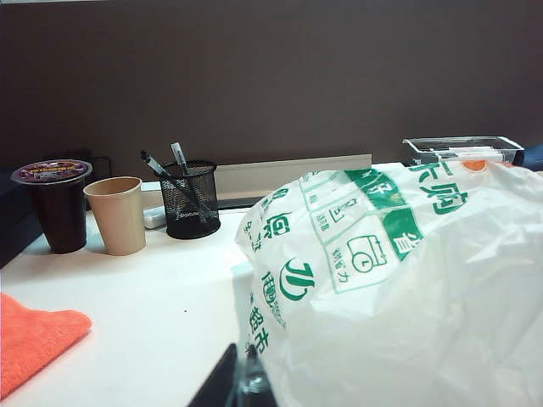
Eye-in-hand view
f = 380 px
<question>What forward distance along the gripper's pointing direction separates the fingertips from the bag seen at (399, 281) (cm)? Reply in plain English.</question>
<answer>In the pointing direction, the distance still to close between the jaws and the bag seen at (399, 281) is 9.2 centimetres.</answer>
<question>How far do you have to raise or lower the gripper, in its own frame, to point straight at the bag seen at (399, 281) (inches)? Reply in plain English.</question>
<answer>In the gripper's frame, the vertical correction needed to align with the bag seen at (399, 281) is 2.1 inches down.</answer>
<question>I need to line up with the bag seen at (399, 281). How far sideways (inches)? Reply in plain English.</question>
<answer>Measured sideways from the fingers, the position of the bag seen at (399, 281) is 2.8 inches to the right.</answer>
